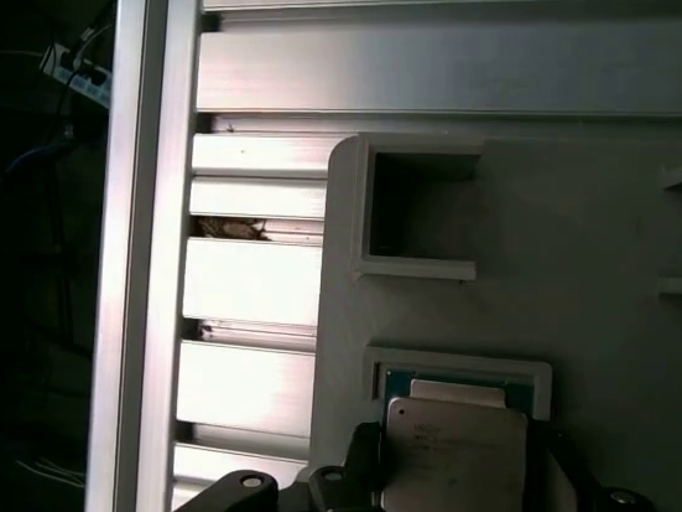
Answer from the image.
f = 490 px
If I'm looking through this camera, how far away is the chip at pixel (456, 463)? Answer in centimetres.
14.0 centimetres.
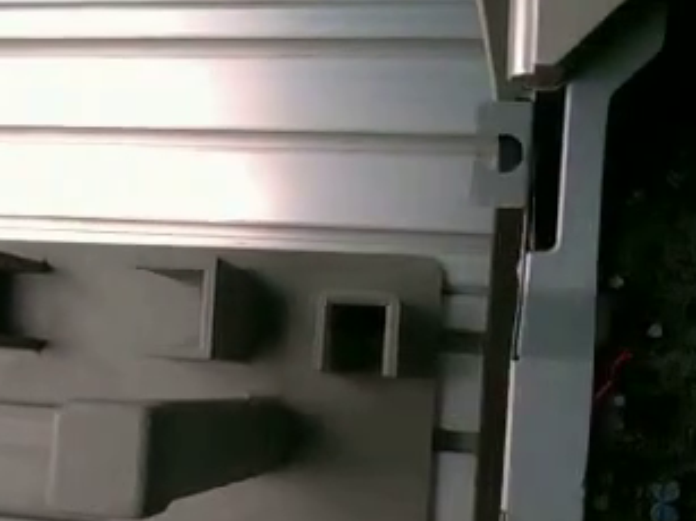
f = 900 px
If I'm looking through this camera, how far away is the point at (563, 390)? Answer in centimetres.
17.4 centimetres.
